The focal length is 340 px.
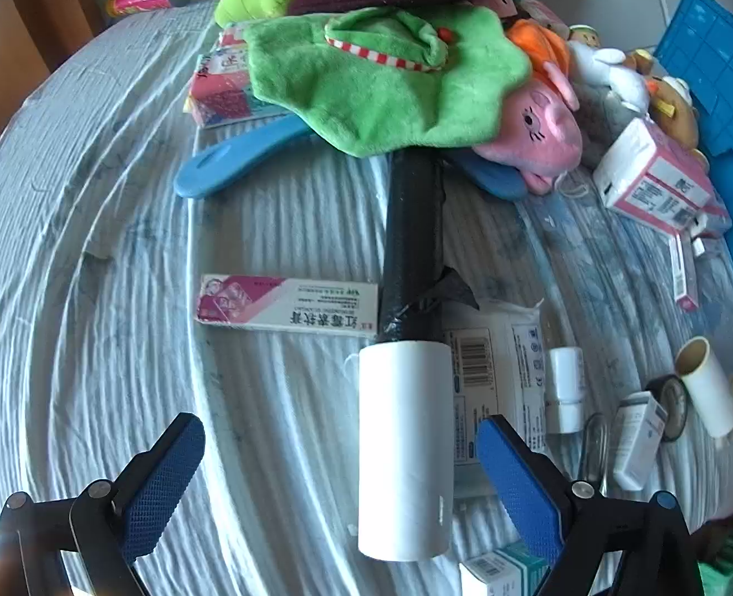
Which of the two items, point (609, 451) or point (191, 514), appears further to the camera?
point (609, 451)

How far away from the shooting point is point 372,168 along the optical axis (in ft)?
0.795

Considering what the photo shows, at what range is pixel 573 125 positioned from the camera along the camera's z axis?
205mm

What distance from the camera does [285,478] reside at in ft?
0.532

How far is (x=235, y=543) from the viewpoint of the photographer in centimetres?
14.4

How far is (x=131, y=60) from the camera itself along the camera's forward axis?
30.3 cm

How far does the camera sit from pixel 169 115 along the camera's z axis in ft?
0.831

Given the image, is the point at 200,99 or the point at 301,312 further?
the point at 200,99

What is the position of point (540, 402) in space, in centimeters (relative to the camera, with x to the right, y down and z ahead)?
(10.1, 5.8, 17.2)

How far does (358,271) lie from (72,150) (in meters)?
0.340

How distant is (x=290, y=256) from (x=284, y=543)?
0.172m

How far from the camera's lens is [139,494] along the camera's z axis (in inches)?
2.31

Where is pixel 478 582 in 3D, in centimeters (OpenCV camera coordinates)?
(6.3, 14.7, 12.6)

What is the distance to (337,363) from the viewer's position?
0.189m

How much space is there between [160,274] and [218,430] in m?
0.110

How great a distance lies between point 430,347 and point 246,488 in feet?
0.407

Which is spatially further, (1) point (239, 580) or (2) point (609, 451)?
(2) point (609, 451)
